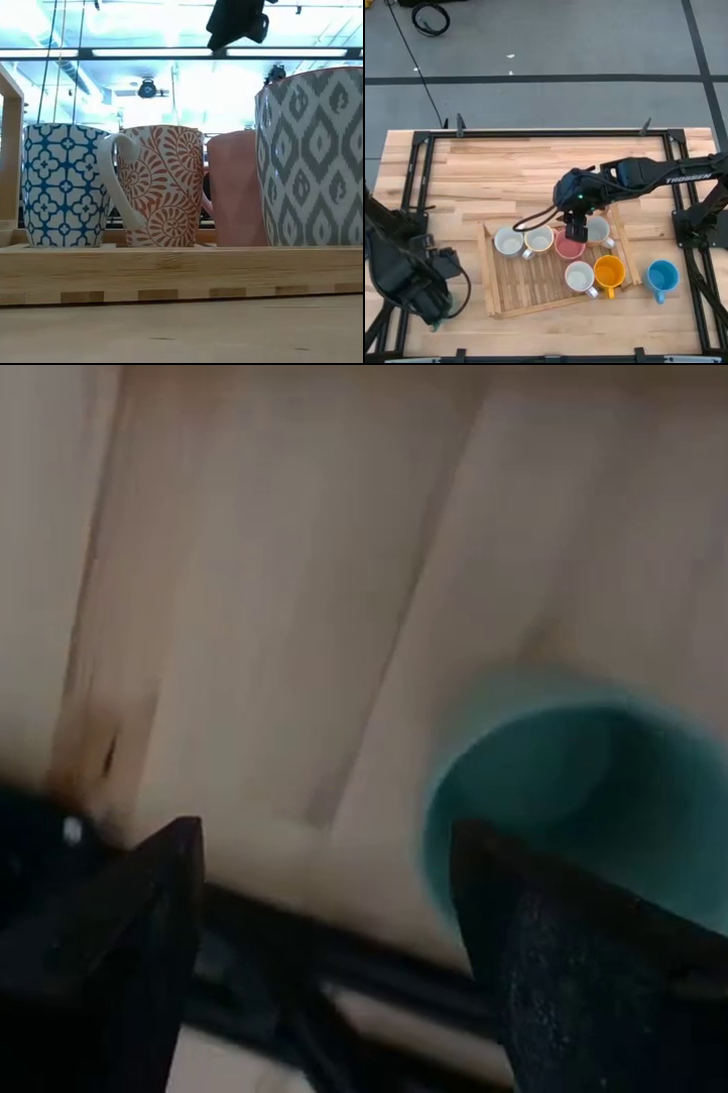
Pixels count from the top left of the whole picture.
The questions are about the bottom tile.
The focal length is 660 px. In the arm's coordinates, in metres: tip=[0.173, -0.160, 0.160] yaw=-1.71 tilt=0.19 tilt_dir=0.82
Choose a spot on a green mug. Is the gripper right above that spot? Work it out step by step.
Green mug: at (595, 810)
Spot straight below the gripper: (364, 681)
Offset right in the picture ≈ 0.098 m
Offset up in the picture ≈ -0.052 m
Picture right, in the arm's axes = (cos(yaw), sin(yaw)) = (cos(-1.71), sin(-1.71)) = (-0.139, -0.990)
Picture up, in the arm's axes = (-sin(yaw), cos(yaw)) = (0.990, -0.139)
Move = offset right × picture right + offset up × picture up = 0.098 × (-0.139, -0.990) + (-0.052) × (0.990, -0.139) = (-0.065, -0.090) m
Goal = tip + move = (0.173, -0.160) + (-0.065, -0.090) = (0.108, -0.250) m
Length of the move = √((-0.065)² + (-0.090)²) = 0.111 m
Lined up (within 0.02 m)? 0.111 ≥ 0.02, so no
